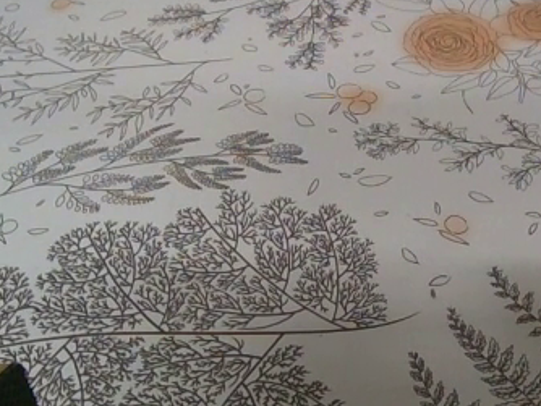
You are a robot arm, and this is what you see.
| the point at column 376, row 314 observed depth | 188 millimetres |
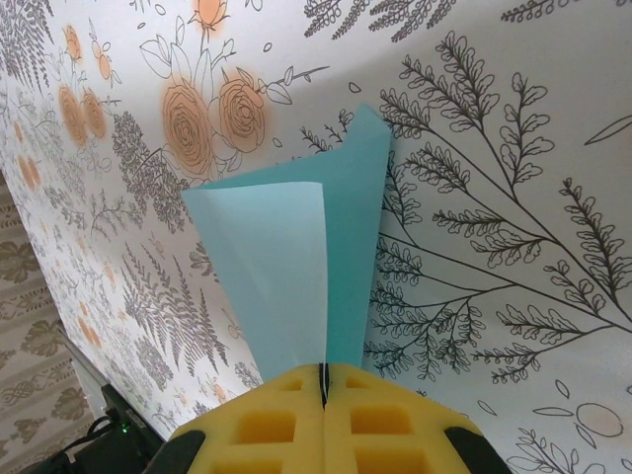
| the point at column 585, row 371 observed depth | 89 millimetres |
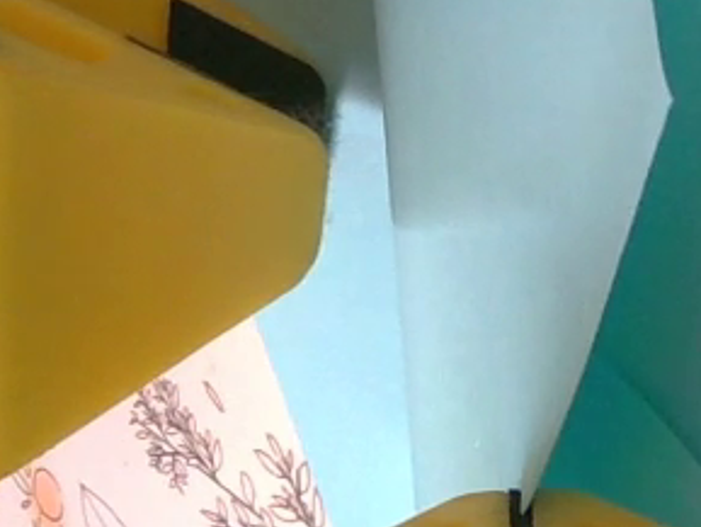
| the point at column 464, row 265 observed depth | 93 millimetres |
